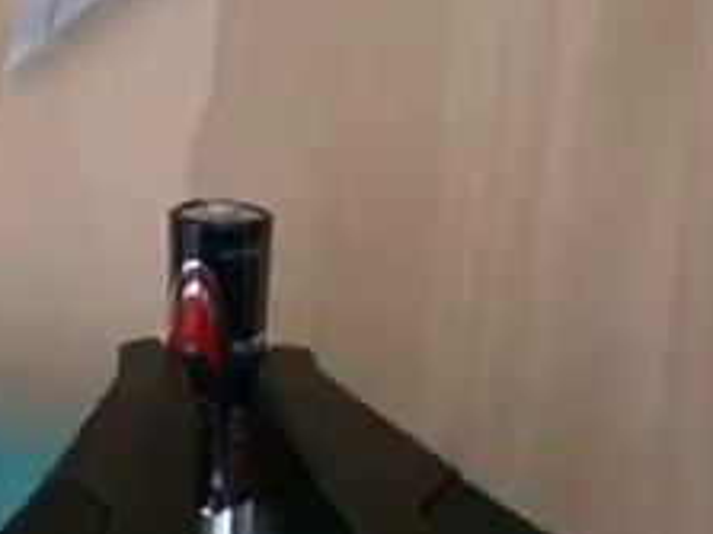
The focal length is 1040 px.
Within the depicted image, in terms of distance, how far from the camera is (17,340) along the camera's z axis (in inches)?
8.39

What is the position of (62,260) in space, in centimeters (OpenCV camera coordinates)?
(-6.2, -0.1, 21.2)

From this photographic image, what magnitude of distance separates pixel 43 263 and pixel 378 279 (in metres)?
0.07

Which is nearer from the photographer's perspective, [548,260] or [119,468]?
[119,468]

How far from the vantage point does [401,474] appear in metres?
0.08

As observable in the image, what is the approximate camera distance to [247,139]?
0.21 m

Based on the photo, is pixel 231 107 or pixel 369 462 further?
pixel 231 107

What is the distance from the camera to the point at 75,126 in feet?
0.69

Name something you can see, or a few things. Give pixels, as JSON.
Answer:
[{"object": "red band", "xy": [196, 324]}]

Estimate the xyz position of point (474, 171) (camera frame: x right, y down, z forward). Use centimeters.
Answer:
(2.2, -1.9, 21.1)

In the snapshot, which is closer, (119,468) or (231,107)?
(119,468)

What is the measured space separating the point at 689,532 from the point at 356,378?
0.07 m

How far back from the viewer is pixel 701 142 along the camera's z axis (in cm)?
21.1

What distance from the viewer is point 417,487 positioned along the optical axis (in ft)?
0.25

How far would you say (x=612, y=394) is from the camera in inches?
8.41

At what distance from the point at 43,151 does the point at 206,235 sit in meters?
0.12

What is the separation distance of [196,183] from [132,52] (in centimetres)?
3.0

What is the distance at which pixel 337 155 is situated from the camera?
0.691ft
